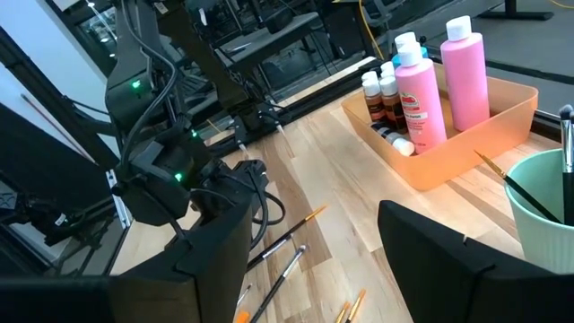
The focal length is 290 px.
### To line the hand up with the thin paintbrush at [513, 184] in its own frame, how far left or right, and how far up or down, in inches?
It's 6.2 inches right and 1.5 inches down.

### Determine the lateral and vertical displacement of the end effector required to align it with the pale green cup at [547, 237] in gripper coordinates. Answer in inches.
The gripper should go 6.4 inches right and 2.4 inches down.

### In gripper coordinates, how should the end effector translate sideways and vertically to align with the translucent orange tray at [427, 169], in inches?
You'd move 6.3 inches right and 3.3 inches down.

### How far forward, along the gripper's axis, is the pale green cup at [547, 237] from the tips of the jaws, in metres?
0.070 metres ahead.

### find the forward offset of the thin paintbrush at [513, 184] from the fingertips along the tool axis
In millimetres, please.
Approx. 104 millimetres.

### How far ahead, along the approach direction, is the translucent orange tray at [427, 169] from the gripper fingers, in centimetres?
24.4 centimetres along the approach axis.

